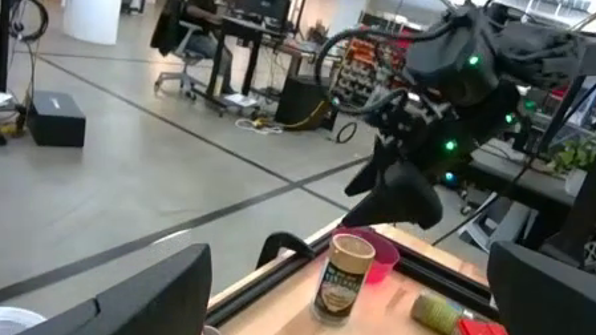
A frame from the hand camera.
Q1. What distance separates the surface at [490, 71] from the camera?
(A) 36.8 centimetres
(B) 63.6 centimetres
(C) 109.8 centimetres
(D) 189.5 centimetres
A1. A

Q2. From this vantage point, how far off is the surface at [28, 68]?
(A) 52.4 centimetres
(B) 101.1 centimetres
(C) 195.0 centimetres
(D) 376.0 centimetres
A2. D

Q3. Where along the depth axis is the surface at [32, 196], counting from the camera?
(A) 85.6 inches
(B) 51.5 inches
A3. A

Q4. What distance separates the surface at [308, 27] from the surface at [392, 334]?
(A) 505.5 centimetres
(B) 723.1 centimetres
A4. A

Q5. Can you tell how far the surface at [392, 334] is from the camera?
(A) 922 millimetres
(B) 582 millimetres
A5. B

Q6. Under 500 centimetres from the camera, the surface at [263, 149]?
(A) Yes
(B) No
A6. A

